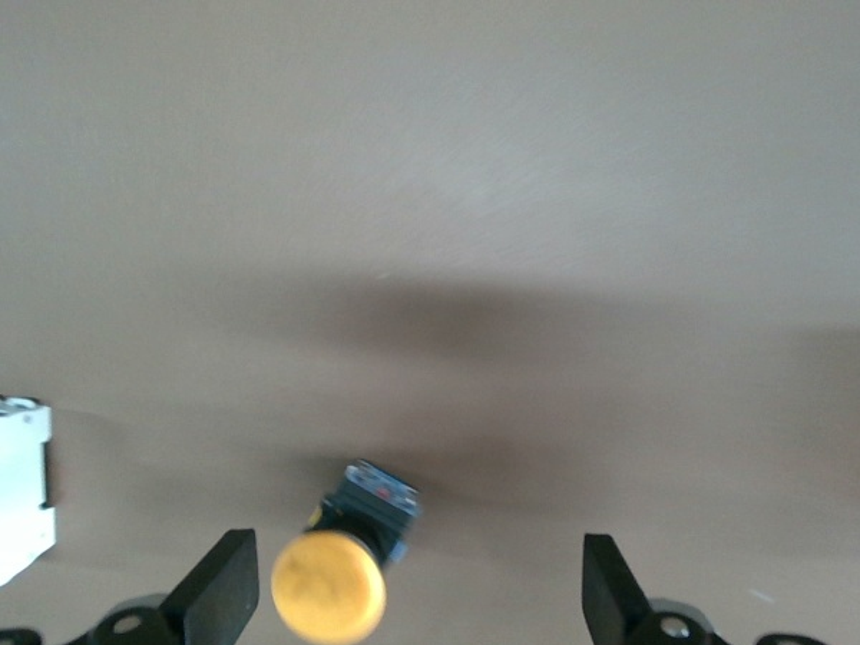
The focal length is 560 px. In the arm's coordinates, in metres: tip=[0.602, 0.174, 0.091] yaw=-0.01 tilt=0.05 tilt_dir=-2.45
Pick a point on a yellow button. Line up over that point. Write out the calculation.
Yellow button: at (330, 585)
Going straight down, the gripper lands at: (445, 442)
Gap right in the image: about -0.034 m
Gap up in the image: about -0.023 m
Image right, in the arm's axes = (cos(yaw), sin(yaw)) = (cos(-0.01), sin(-0.01)) = (1.000, -0.010)
Image up, in the arm's axes = (-sin(yaw), cos(yaw)) = (0.010, 1.000)
Move = gap right * image right + gap up * image up = -0.034 * (1.000, -0.010) + (-0.023) * (0.010, 1.000) = (-0.034, -0.023) m
New position = tip + move = (0.602, 0.174) + (-0.034, -0.023) = (0.568, 0.151) m
Length of the move = sqrt((-0.034)^2 + (-0.023)^2) = 0.041 m
Already lined up (within 0.02 m)? 0.041 >= 0.02, so no
